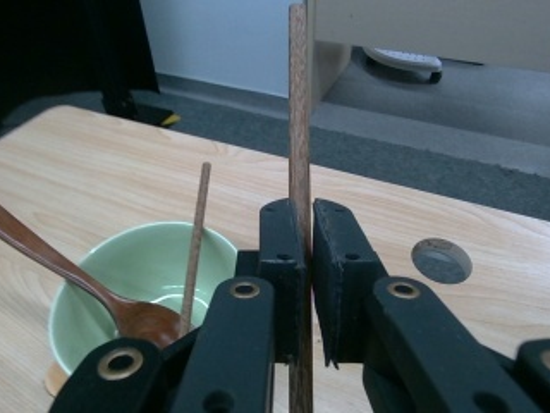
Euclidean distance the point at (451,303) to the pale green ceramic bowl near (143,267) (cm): 24.0
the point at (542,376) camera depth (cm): 5.1
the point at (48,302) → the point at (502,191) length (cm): 132.5
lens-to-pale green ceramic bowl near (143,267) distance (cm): 27.9
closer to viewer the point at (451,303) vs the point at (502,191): point at (451,303)
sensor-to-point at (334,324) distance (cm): 7.8
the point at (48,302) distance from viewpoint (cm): 30.7
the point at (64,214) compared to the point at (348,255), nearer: point at (348,255)
